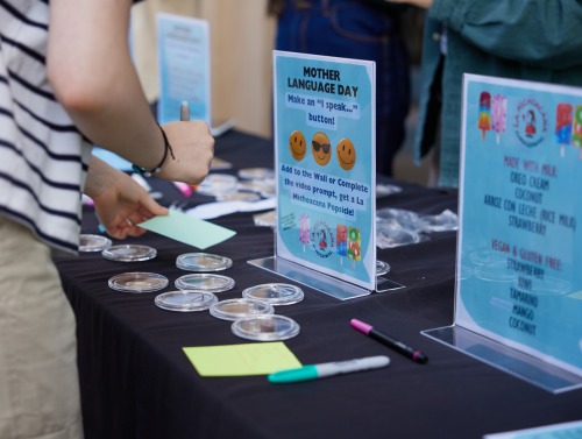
From this vantage point, how far off is the teal marker at column 327, row 369?
1.48 metres
How much distance separates the camera from the beaded bracelet at column 163, row 158?
1.60 metres
Of the two, the point at column 333, row 243 and the point at column 555, row 119, which one is farther back?
the point at column 333, row 243
Not the pixel distance, the real one: how far is the green sticky note at column 241, row 359 from the teal marker at column 327, row 369?
0.11 metres
Camera-to-green sticky note at column 241, row 359 range?
1.52 metres
The point at column 64, row 319 — depth?
1.46 metres
